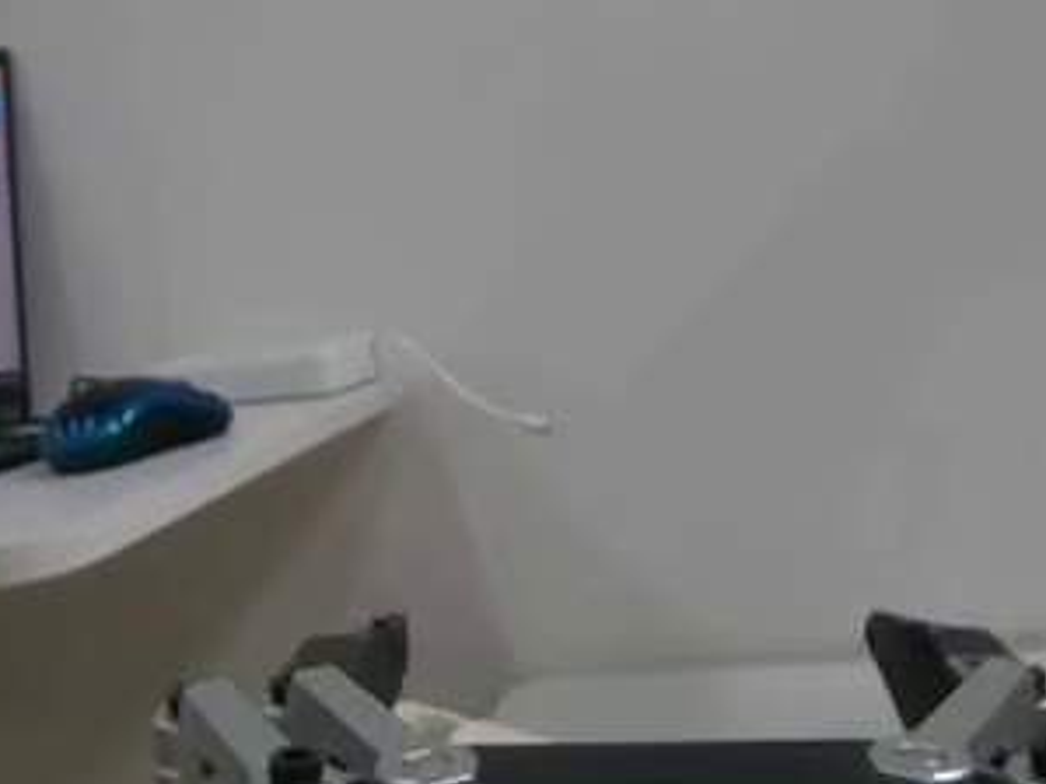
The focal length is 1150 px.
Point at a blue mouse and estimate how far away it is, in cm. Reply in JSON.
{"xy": [124, 418], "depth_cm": 52.4}
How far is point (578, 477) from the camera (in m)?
0.715
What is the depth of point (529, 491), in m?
0.724
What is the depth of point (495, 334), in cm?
71.2
